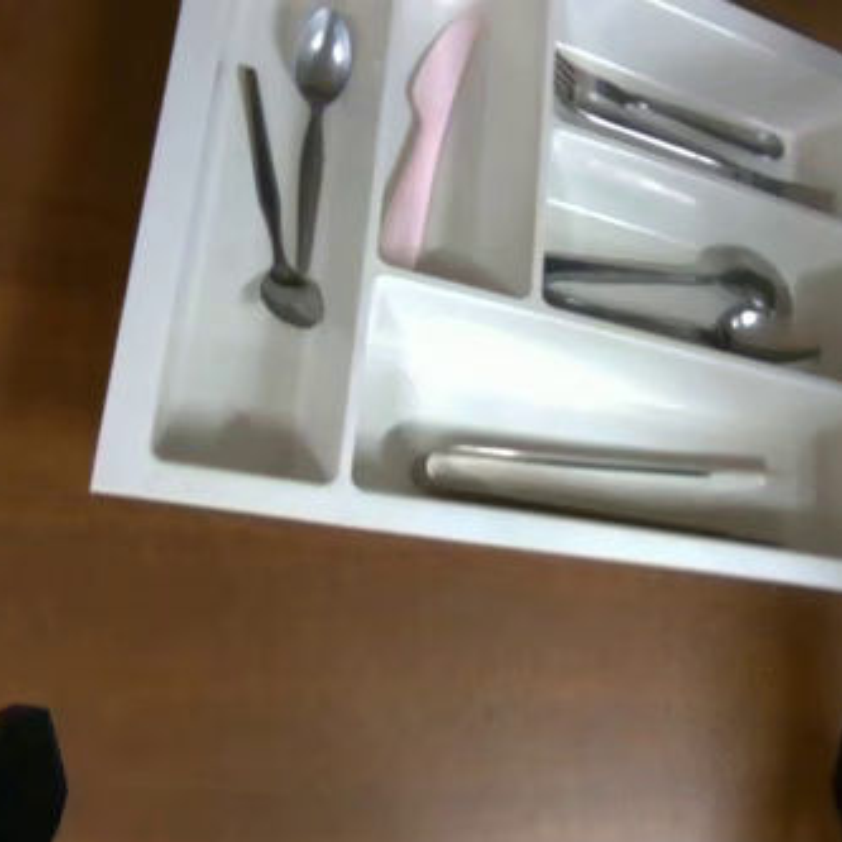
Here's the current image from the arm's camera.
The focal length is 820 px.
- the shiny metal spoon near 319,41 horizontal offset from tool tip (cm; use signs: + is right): -6.6
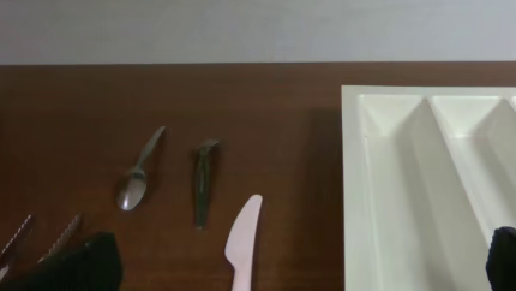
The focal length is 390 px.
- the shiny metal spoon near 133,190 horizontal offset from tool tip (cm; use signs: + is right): -15.9
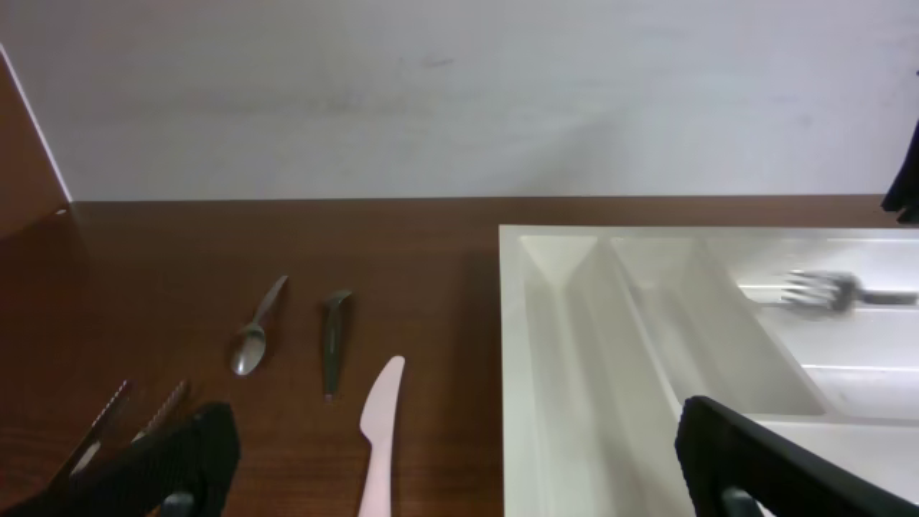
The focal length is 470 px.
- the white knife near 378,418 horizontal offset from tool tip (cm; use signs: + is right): -5.4
